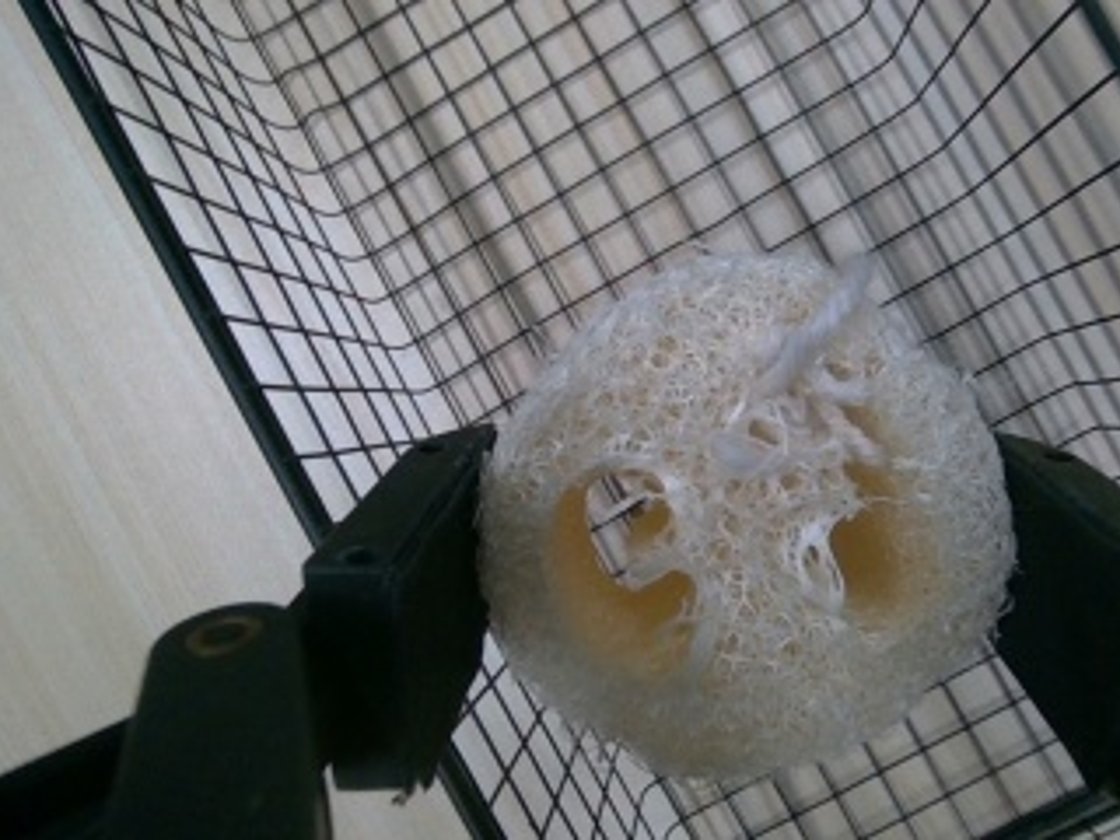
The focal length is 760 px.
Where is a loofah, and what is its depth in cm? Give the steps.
Pixel: (747, 537)
Edges: (541, 695), (934, 363)
Size in the image = √((934 - 541)² + (695 - 363)²) = 514 px
Physical size ≈ 5.1 cm
Distance = focal length · physical size / size in the image = 760 · 5.1 / 514 = 7.5 cm
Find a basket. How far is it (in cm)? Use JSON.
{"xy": [418, 173], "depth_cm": 20.1}
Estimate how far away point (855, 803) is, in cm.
19.8
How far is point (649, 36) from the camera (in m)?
0.196
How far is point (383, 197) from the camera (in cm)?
20.2
